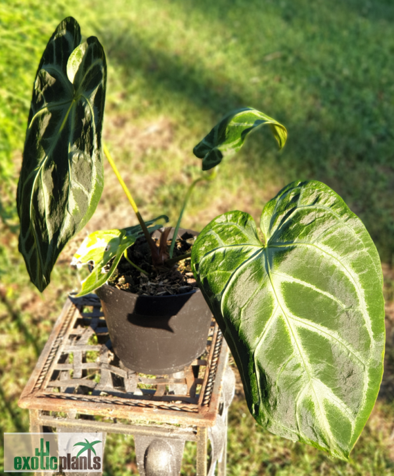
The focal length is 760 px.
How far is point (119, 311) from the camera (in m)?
0.951
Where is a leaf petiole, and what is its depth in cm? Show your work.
Pixel: (134, 207)
Edge pixels: (102, 144), (157, 262)
Size in the image = sqrt((157 - 102)^2 + (262 - 144)^2) = 130 px
True size ≈ 17.0 cm
Depth = focal length * true size / size in the image = 760 * 17.0 / 130 = 99.4 cm
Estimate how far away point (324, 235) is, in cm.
82.4
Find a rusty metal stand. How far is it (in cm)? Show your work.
Pixel: (131, 394)
Edge pixels: (38, 361), (225, 430)
Size in the image = sqrt((225 - 38)^2 + (430 - 361)^2) = 199 px
True size ≈ 25.9 cm
Depth = focal length * true size / size in the image = 760 * 25.9 / 199 = 98.9 cm
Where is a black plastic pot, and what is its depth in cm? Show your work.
Pixel: (156, 328)
Edge pixels: (106, 319), (206, 337)
Size in the image = sqrt((206 - 106)^2 + (337 - 319)^2) = 102 px
True size ≈ 12.8 cm
Depth = focal length * true size / size in the image = 760 * 12.8 / 102 = 95.4 cm
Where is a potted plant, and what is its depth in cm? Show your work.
Pixel: (234, 264)
Edge pixels: (33, 106), (378, 385)
Size in the image = sqrt((378 - 33)^2 + (385 - 106)^2) = 444 px
True size ≈ 47.4 cm
Depth = focal length * true size / size in the image = 760 * 47.4 / 444 = 81.1 cm
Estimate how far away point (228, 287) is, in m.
0.801
